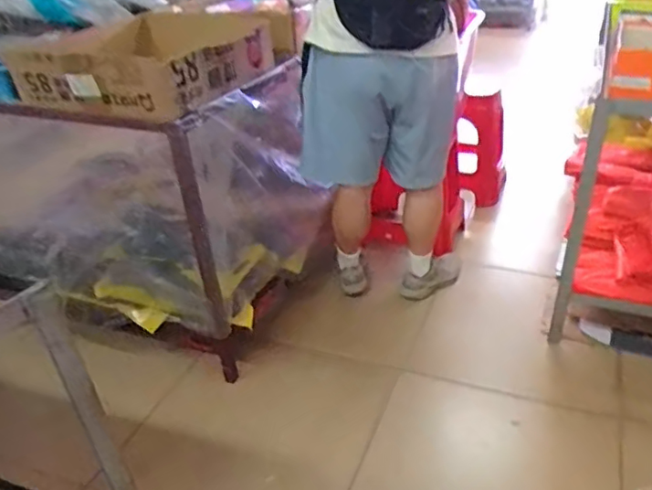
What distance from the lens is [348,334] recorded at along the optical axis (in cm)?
186.7

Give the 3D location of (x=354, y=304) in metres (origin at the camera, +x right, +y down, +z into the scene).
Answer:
(0.101, 0.207, 1.891)

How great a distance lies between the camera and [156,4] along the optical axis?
6.033 feet

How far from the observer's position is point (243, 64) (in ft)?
4.754

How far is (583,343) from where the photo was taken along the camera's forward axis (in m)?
1.621

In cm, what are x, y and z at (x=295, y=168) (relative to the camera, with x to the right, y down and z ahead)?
(-8.9, -23.0, 170.8)

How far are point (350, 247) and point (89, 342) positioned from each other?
2.730ft

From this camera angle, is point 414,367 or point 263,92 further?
point 414,367

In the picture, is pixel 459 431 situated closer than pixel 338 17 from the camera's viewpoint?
No

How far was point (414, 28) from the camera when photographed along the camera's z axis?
133.2cm

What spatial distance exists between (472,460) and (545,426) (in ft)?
0.707

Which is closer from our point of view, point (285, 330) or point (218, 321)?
point (218, 321)

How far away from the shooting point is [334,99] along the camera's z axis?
58.02 inches

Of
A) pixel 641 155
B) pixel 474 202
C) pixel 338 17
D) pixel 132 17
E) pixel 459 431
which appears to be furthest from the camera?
pixel 474 202

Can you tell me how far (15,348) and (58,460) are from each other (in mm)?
414

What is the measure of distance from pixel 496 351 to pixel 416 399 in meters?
0.401

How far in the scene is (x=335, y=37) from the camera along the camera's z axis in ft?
4.292

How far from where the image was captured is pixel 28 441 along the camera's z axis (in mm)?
1457

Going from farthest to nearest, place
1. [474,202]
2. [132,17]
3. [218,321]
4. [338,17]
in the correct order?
[474,202], [132,17], [218,321], [338,17]

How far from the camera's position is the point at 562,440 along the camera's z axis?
4.370ft

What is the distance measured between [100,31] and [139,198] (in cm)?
69.8

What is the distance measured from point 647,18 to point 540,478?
1326 mm

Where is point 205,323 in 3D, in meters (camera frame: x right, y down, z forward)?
(-0.337, 0.221, 1.578)
